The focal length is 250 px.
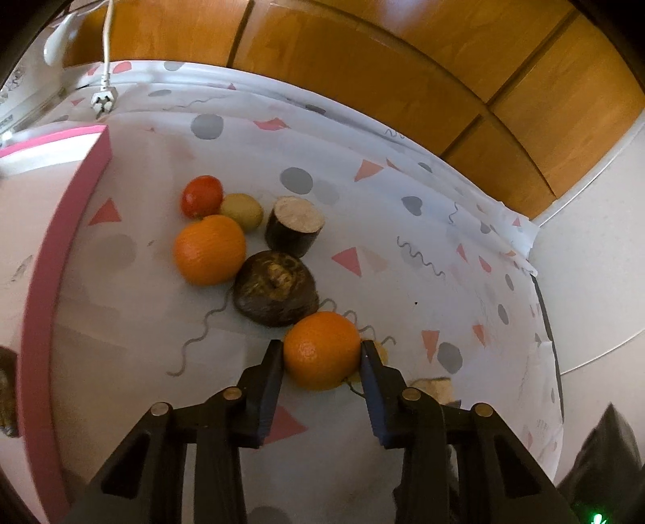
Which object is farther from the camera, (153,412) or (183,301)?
(183,301)

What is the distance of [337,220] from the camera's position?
20.2 centimetres

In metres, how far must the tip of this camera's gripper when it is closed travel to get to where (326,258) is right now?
0.069

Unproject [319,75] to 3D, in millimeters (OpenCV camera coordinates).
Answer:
(-1, -289, 261)

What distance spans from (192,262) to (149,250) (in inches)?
1.61

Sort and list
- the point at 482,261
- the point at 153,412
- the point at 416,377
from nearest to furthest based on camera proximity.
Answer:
the point at 153,412 → the point at 416,377 → the point at 482,261

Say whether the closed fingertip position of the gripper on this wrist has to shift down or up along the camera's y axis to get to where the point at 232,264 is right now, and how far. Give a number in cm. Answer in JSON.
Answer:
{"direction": "up", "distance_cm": 4.3}

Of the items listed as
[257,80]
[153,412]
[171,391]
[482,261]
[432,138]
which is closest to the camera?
[153,412]

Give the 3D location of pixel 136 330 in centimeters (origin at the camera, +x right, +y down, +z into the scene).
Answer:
(-9.2, 2.5, 9.8)

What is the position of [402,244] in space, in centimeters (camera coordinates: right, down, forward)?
(7.9, -3.5, 22.6)

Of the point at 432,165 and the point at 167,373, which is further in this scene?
the point at 432,165

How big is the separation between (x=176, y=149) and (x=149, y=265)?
11.2 centimetres

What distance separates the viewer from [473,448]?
0.170 feet

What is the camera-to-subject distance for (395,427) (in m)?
0.064

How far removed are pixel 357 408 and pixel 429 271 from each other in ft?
0.504

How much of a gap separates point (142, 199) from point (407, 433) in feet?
0.626

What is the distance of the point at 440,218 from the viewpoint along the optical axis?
0.907ft

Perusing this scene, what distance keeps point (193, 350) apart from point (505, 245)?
1.433 ft

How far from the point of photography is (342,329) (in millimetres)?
111

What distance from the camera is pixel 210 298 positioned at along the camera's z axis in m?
0.125

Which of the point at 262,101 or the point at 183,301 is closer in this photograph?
the point at 183,301

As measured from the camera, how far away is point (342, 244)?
0.629ft

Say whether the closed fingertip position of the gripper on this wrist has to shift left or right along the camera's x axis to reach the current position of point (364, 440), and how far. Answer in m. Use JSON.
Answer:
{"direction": "right", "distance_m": 0.027}

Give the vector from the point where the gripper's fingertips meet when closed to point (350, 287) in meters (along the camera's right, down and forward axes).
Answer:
(0.022, -0.030, 0.044)

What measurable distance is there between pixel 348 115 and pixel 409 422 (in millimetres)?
366

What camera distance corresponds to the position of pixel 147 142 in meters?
0.148

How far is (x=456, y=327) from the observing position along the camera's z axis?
0.206m
